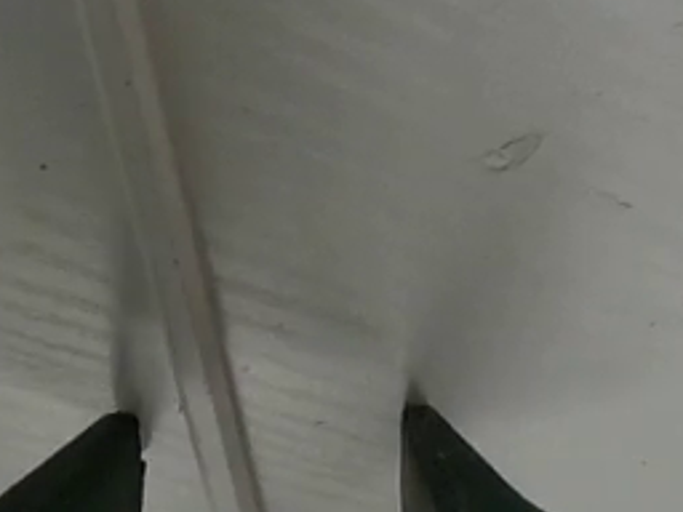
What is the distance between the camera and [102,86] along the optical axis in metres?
0.112

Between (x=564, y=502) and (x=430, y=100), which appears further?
(x=564, y=502)

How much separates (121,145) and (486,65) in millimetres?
41

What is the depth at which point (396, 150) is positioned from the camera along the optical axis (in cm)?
11.7

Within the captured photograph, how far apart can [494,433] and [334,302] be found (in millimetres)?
33

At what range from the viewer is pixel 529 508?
10.3cm

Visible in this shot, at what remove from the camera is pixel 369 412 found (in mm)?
145

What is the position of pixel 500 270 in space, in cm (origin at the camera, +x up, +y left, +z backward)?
(-0.2, -1.9, -12.8)

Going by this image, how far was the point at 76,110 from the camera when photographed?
114mm

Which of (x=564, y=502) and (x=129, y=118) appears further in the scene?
(x=564, y=502)

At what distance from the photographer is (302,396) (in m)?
0.143

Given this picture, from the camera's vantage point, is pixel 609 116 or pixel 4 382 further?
pixel 4 382

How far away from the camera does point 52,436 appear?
150 mm

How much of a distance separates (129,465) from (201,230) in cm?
3.1

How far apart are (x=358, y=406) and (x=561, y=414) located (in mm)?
28

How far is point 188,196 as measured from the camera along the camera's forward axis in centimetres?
12.1

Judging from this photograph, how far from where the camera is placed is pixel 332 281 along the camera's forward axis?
0.129 meters

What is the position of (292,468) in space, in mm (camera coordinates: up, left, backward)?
(-31, 7, -154)

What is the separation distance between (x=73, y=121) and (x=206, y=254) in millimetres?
23

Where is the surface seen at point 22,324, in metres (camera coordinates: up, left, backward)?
(-0.009, 0.041, -0.135)
